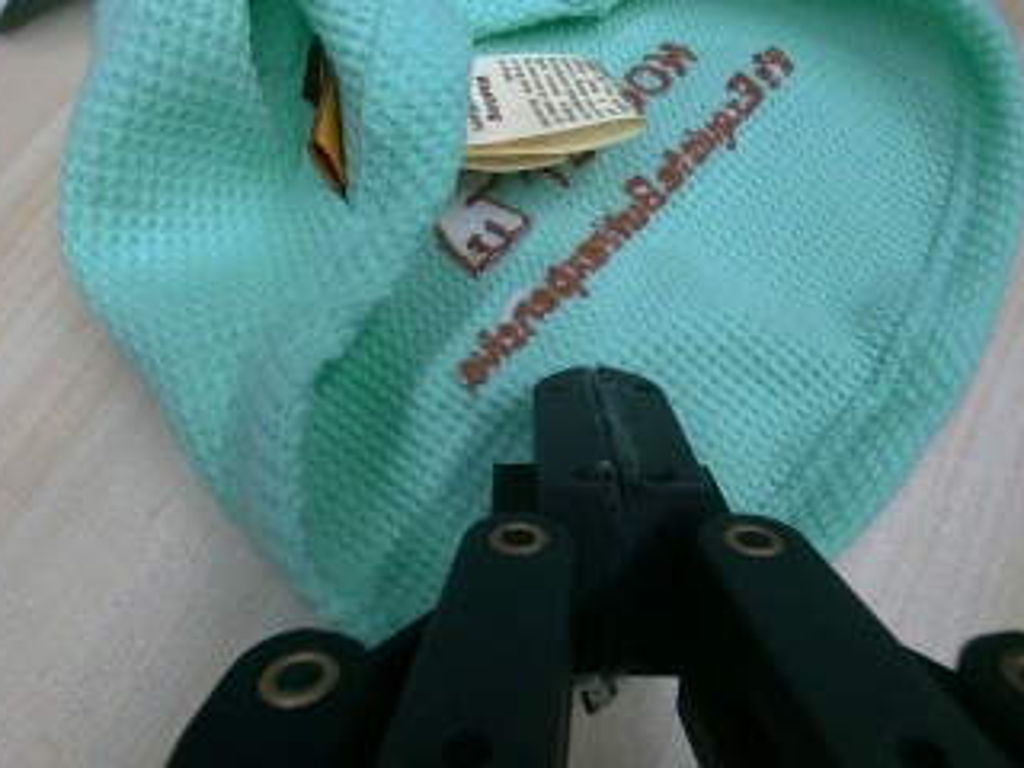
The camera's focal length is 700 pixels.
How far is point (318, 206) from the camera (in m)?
0.10
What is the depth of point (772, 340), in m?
0.12
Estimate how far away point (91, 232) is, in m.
0.09
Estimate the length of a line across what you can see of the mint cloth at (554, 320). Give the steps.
Physical span ≈ 14.5 cm
Opposite edges: (107, 320), (990, 320)
Span in the image = 990 - 107 = 883 px
